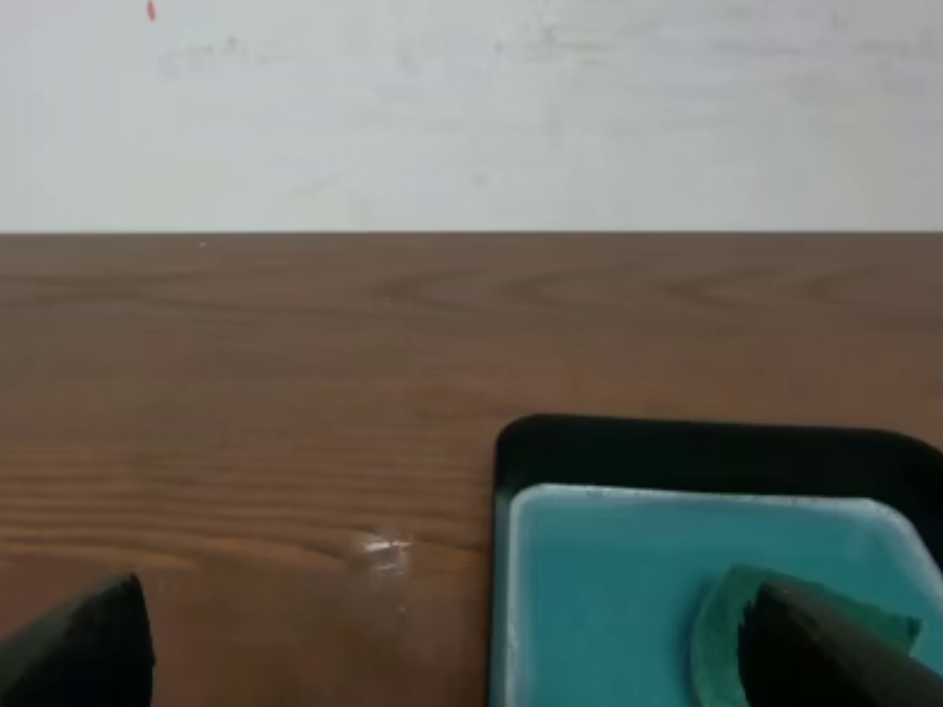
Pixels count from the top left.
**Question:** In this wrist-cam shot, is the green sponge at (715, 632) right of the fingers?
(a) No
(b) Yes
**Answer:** b

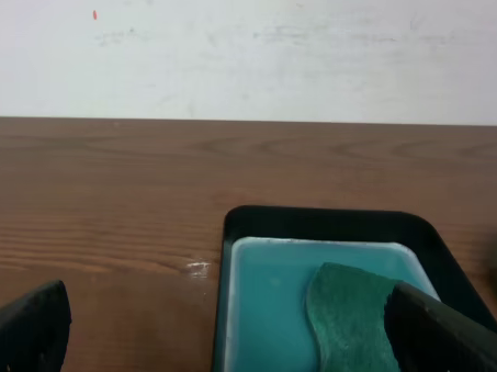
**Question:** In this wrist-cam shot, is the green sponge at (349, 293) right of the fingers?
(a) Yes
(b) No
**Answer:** a

